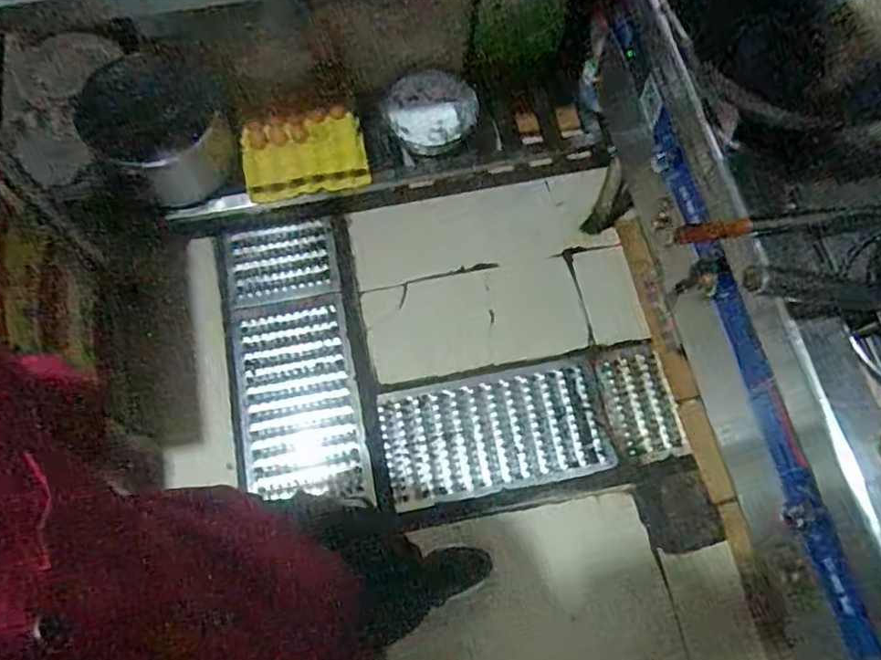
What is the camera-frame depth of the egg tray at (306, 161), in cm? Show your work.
Opposite edges: (241, 163), (364, 144)
Physical size parallel to the image plane ≈ 30.0 cm
Apparent size = sqrt((364 - 241)^2 + (163 - 144)^2) = 124 px
Focal length ≈ 640 px
Distance = focal length * physical size / apparent size = 640 * 30.0 / 124 = 154.8 cm
